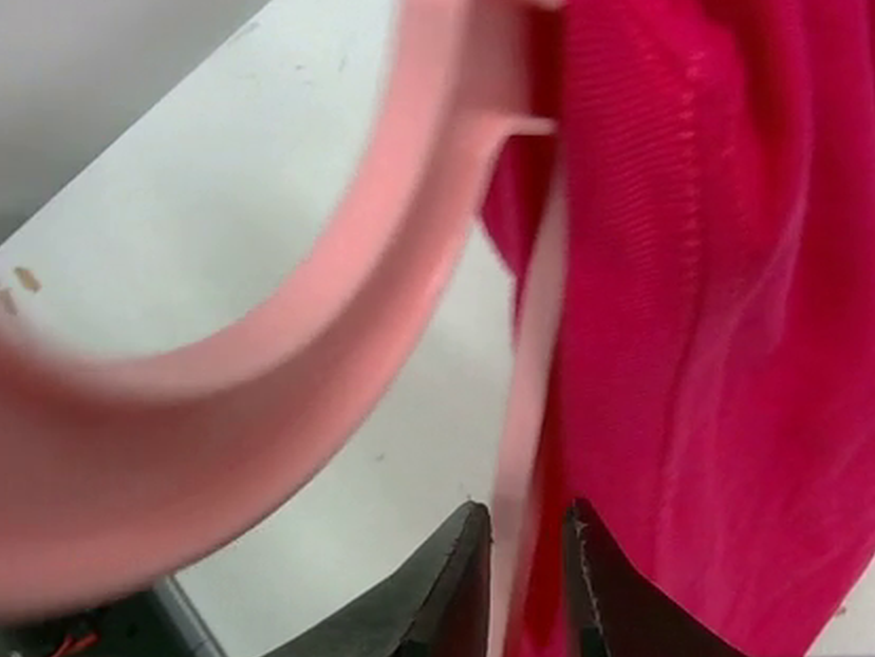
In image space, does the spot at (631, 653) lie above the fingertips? no
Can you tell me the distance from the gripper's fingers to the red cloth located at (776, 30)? roughly 8.8cm
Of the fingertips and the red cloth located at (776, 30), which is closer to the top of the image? the red cloth located at (776, 30)
